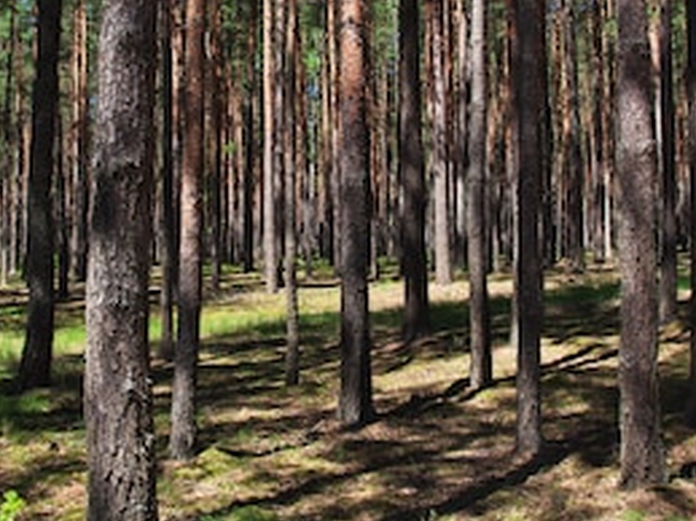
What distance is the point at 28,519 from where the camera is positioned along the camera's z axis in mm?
9223

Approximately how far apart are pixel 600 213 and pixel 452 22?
14092 mm

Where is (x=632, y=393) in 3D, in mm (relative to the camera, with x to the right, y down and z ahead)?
(2627, 1198, 9436)

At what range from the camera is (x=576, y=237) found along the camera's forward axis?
2915 centimetres

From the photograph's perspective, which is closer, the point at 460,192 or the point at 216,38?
the point at 216,38

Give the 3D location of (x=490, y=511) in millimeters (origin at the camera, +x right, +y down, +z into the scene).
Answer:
(1281, 2234, 9326)

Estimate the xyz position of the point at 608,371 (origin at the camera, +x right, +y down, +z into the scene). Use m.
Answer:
(3.77, 1.57, 14.77)

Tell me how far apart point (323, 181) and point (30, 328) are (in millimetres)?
36048

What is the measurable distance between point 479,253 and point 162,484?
17.1 feet

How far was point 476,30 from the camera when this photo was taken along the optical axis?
14.9 meters

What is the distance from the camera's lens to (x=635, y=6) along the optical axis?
29.9 ft

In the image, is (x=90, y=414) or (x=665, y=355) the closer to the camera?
(x=90, y=414)

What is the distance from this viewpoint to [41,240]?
14376 millimetres

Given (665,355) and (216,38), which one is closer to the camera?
(665,355)

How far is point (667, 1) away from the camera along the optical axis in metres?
17.9

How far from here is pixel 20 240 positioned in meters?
62.6

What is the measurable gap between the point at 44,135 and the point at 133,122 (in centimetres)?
772

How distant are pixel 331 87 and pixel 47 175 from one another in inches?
911

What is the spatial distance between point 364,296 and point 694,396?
12.5ft

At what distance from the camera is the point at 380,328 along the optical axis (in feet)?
67.2

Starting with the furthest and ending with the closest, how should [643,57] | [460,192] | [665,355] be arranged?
[460,192] → [665,355] → [643,57]

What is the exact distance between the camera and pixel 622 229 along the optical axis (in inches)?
370

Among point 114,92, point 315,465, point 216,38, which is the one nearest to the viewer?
point 114,92
